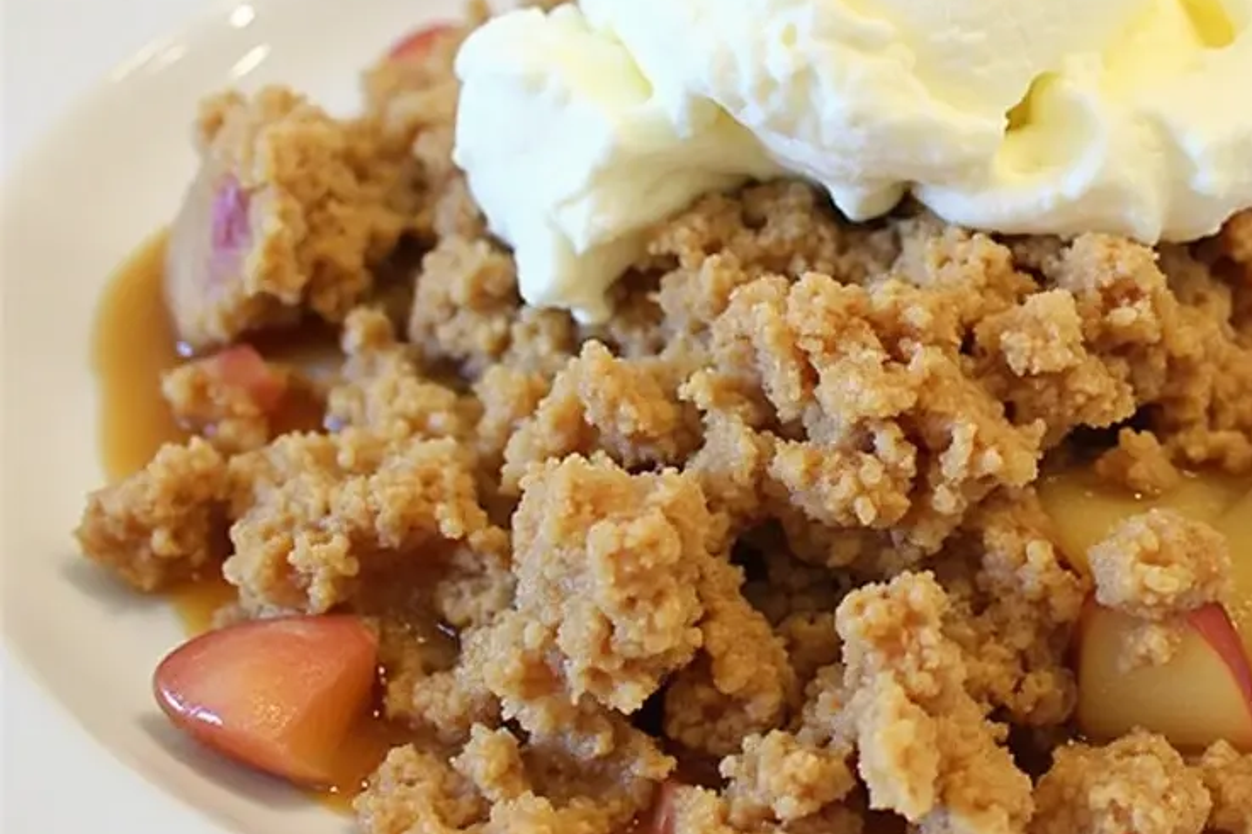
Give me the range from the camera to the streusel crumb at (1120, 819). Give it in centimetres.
around 22.9 centimetres

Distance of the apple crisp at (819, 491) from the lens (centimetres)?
around 23.9 centimetres

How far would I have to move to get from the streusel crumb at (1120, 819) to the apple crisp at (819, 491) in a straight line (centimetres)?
around 3.8 centimetres

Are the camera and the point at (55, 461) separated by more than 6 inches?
yes

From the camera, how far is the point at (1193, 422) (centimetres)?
around 25.8 centimetres

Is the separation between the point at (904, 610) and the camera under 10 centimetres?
no

